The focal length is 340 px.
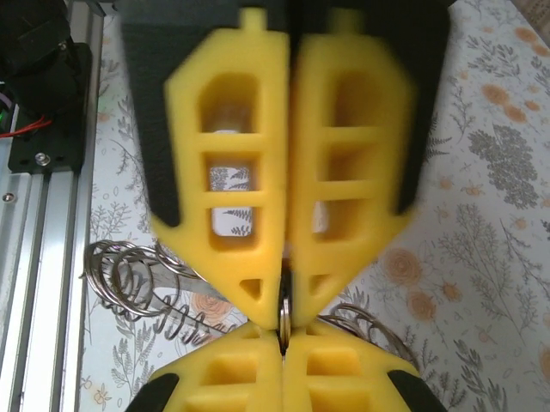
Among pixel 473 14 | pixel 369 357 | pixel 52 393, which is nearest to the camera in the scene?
pixel 369 357

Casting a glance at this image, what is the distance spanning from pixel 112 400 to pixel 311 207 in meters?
0.295

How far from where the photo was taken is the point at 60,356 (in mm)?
281

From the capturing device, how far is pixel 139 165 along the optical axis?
374mm

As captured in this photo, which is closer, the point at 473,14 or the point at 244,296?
the point at 244,296

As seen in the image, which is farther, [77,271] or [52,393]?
[77,271]

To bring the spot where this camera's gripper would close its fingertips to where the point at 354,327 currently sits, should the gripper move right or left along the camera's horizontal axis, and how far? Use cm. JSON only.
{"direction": "right", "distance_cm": 7.1}

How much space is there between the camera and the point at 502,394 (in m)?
0.301

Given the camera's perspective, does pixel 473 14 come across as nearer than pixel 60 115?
No

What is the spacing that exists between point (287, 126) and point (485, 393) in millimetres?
355

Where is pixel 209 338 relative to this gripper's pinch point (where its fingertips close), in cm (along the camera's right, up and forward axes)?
(-6.2, -8.3, 20.5)

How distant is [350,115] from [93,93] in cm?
44.3

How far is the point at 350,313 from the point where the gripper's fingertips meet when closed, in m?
0.247

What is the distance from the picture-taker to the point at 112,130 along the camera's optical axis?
39.3cm

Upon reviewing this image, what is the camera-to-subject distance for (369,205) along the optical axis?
6.7 cm

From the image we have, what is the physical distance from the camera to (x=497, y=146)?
0.441 meters

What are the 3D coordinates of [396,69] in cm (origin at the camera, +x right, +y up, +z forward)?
(2.1, 2.4, 5.8)

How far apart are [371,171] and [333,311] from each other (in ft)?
0.917

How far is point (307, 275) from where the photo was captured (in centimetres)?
7.2

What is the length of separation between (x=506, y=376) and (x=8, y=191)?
0.524 meters

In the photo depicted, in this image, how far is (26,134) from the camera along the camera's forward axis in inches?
14.36

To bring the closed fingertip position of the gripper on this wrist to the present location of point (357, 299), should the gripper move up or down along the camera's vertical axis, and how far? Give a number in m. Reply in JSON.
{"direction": "down", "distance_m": 0.057}

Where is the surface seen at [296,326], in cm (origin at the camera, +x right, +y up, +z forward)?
(0.5, -3.0, 8.2)

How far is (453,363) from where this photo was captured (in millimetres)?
309

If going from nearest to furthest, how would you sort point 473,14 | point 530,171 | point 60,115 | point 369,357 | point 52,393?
point 369,357 → point 52,393 → point 60,115 → point 530,171 → point 473,14

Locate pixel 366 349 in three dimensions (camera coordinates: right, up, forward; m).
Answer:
(0.019, -0.031, 0.071)

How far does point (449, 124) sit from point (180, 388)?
48.6 cm
